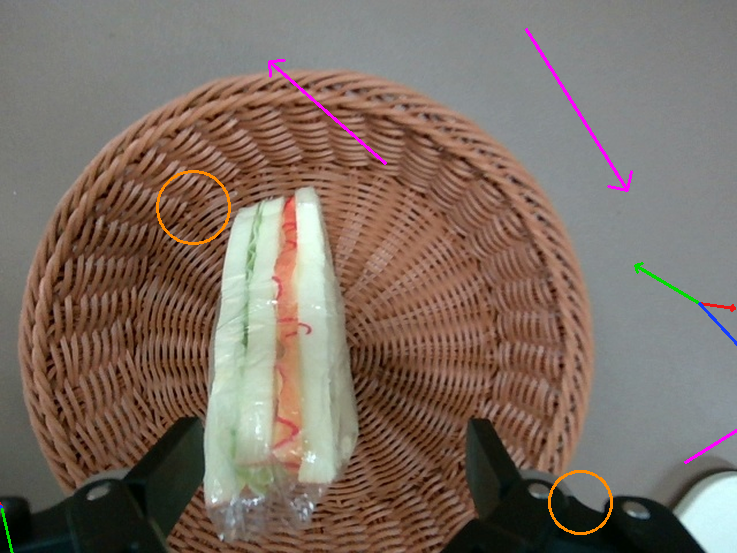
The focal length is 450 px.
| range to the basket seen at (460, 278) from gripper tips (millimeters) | 134 |
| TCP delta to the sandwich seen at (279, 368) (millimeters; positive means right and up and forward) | [-24, 16, 15] |
